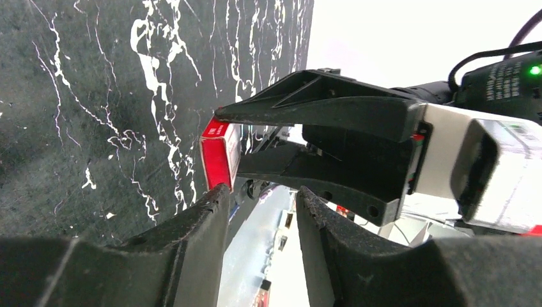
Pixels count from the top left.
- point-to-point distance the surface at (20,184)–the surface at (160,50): 12.1 cm.
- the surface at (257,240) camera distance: 62.7 cm.
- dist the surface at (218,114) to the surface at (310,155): 8.1 cm.
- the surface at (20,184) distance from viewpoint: 13.2 cm.
